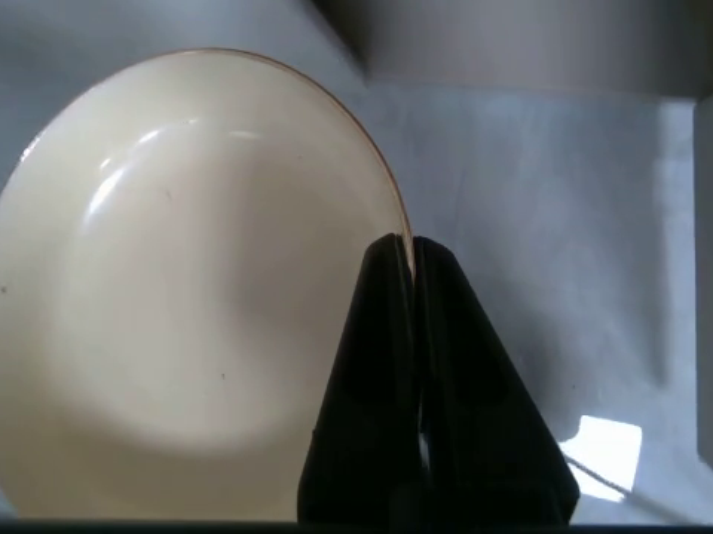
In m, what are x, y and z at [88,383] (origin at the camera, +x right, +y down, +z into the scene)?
(-0.094, 0.041, 0.174)

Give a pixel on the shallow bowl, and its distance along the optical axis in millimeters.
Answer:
[180, 281], 181 millimeters

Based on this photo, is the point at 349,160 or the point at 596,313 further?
the point at 596,313

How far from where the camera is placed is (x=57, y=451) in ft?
0.539

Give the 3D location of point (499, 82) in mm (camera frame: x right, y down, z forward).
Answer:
(159, -205, 532)

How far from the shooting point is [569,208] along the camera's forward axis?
0.631 metres

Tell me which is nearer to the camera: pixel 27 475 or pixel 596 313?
pixel 27 475

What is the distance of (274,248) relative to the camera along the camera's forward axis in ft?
0.569

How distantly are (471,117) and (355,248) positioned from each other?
562mm

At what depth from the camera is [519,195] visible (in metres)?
0.651

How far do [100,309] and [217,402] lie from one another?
0.056 metres

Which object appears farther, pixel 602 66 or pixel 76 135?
pixel 602 66

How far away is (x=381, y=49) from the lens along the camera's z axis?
1.862 feet

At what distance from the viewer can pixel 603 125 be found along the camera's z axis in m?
0.606

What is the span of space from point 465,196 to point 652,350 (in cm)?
31.7

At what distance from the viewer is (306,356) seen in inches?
6.53

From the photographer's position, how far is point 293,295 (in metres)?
0.170

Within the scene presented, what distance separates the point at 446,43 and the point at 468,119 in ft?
0.456
